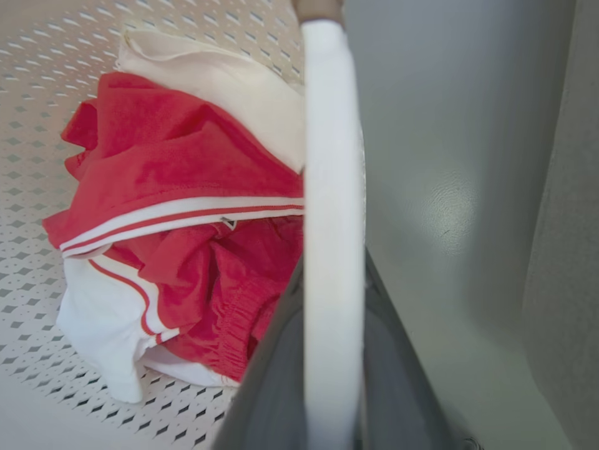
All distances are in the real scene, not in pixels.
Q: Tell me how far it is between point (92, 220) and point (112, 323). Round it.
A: 0.07 meters
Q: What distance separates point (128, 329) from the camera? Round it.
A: 0.18 meters
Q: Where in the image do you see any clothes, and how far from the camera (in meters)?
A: (173, 207), 0.14 meters
